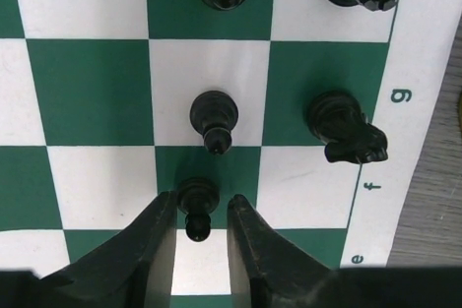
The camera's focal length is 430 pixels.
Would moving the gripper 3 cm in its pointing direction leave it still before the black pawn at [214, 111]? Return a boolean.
False
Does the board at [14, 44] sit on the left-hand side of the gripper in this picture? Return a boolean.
True
